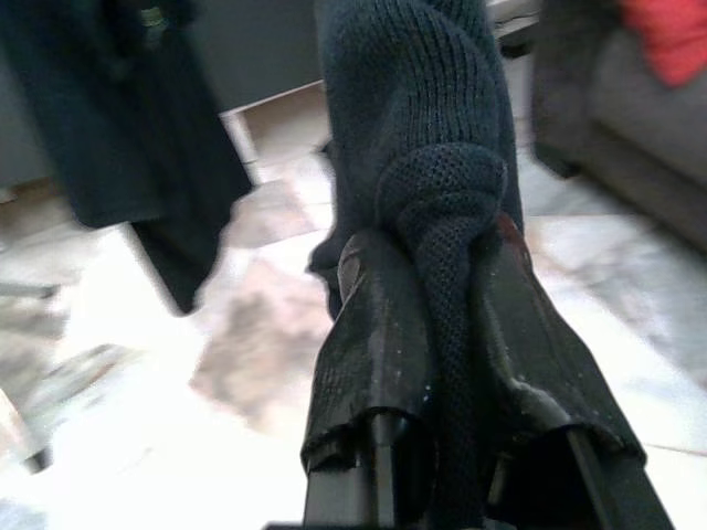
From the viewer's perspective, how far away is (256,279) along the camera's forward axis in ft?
3.42

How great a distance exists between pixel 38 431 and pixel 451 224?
1.06m

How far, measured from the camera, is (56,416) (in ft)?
2.87

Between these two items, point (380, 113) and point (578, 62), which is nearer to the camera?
point (380, 113)

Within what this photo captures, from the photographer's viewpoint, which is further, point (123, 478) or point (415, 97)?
point (123, 478)

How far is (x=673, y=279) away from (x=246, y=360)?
0.88 m

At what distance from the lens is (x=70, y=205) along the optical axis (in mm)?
593

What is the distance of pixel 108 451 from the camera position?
2.680 ft

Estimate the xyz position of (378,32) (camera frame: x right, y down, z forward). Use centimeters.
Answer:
(0.4, -4.0, 8.0)

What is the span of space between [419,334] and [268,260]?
1.04 meters

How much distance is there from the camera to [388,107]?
0.08m

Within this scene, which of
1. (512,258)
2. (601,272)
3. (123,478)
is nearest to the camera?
(512,258)

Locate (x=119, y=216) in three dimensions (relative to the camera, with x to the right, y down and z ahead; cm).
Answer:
(-32.8, -5.9, 62.8)

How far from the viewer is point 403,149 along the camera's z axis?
0.252ft

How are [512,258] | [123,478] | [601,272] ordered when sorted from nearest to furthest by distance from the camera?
1. [512,258]
2. [123,478]
3. [601,272]

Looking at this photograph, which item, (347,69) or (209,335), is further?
(209,335)

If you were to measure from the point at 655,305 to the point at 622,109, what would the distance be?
382 mm

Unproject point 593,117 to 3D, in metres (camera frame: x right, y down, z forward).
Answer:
(0.496, -0.293, 0.925)

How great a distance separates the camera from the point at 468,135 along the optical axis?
76 mm

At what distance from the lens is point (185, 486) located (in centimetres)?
76.0

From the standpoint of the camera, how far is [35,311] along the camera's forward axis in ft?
3.49

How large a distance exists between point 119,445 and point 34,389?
259mm

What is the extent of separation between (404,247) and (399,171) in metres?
0.01
